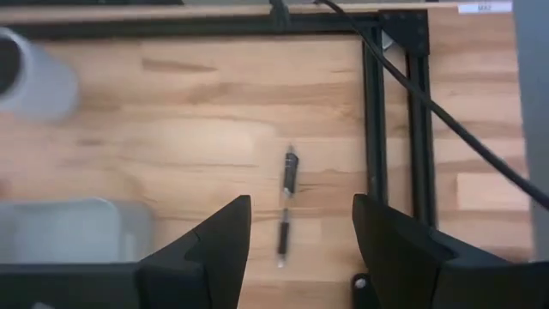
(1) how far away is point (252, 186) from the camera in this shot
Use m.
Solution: Its depth is about 0.351 m.
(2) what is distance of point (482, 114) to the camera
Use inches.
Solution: It's 13.5 in away.
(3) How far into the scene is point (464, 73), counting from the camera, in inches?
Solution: Estimated at 13.7 in.
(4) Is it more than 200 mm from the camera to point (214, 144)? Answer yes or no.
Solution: Yes
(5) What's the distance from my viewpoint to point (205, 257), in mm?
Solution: I'd say 61 mm.
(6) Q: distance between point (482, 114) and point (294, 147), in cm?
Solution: About 23.7 cm apart.
